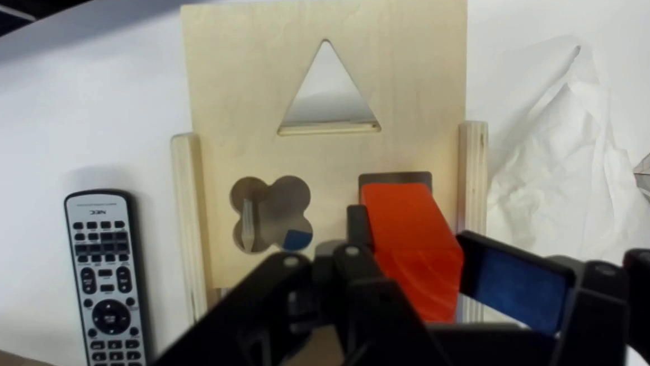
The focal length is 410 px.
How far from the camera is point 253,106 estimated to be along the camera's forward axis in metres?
0.176

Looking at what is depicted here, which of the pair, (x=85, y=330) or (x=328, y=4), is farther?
(x=85, y=330)

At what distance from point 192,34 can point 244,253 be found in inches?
3.88

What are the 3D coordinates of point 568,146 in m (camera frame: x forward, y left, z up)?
(0.240, -0.143, 0.022)

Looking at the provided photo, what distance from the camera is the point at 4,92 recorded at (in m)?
0.320

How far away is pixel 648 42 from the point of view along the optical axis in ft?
0.998

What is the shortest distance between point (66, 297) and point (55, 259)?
3.3 centimetres

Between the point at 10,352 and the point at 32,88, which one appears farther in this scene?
the point at 10,352

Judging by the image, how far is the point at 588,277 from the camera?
11.1 centimetres

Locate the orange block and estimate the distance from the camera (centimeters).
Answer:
(413,236), 14.3 centimeters

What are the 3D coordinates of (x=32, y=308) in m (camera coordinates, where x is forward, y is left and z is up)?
(0.347, 0.246, -0.105)

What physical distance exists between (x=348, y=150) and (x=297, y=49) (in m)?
0.047

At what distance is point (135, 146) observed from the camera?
0.324 m

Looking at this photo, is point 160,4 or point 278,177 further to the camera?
point 160,4

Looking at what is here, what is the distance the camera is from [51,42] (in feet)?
1.030

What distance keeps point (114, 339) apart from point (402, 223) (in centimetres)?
28.8

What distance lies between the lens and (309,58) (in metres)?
0.173

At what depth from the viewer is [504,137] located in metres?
0.315
